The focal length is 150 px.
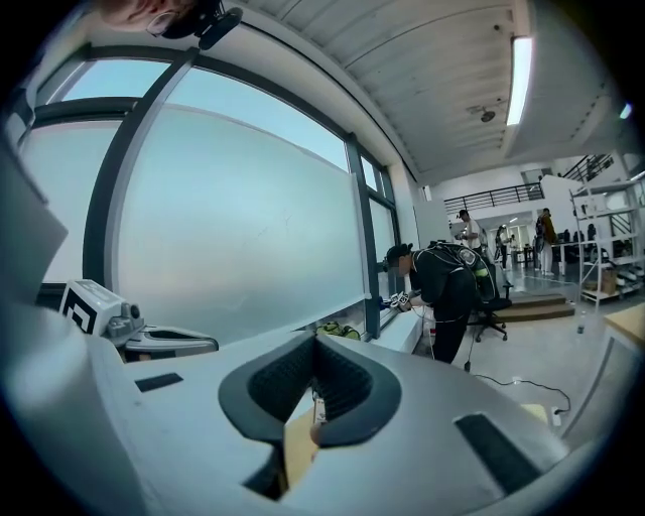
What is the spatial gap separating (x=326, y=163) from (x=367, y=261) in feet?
3.039

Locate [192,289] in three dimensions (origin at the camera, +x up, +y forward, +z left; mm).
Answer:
(-135, 498, 508)

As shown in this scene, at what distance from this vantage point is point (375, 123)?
1.341 metres

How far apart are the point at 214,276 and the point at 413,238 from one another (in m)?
2.131

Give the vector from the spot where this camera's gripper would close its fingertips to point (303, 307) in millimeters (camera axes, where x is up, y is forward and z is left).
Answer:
(-252, 759, 88)

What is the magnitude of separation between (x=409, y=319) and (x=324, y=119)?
232.6 centimetres

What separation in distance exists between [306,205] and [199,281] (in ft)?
2.452

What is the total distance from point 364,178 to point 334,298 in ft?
3.965

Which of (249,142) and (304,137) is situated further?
(304,137)

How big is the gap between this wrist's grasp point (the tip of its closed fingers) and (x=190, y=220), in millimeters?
698

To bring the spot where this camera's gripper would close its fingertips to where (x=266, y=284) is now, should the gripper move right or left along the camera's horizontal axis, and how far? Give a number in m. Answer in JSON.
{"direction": "left", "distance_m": 0.258}

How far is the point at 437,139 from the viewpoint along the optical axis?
1.634m

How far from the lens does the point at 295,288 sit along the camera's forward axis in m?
0.841

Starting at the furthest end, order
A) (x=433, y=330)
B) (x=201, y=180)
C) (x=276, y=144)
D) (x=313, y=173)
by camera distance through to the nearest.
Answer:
(x=433, y=330)
(x=313, y=173)
(x=276, y=144)
(x=201, y=180)

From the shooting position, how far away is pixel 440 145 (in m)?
1.747

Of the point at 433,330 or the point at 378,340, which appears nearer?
the point at 378,340

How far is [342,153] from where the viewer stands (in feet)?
4.739

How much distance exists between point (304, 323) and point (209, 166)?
0.972 meters

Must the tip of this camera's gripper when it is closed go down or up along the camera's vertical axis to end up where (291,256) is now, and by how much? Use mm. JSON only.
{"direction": "up", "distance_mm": 51}

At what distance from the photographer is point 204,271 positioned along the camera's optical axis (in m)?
0.538

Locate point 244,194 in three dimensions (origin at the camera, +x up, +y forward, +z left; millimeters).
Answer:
(313, 689, 380)

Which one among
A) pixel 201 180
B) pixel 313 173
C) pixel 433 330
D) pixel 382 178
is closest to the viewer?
pixel 201 180

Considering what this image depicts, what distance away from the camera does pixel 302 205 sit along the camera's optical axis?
94.5cm

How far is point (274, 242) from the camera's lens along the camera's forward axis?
0.781 meters

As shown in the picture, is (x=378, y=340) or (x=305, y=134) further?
(x=378, y=340)

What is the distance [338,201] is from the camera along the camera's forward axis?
3.986 feet

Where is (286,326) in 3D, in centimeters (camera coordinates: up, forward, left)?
(-38.0, 77.3, 18.1)
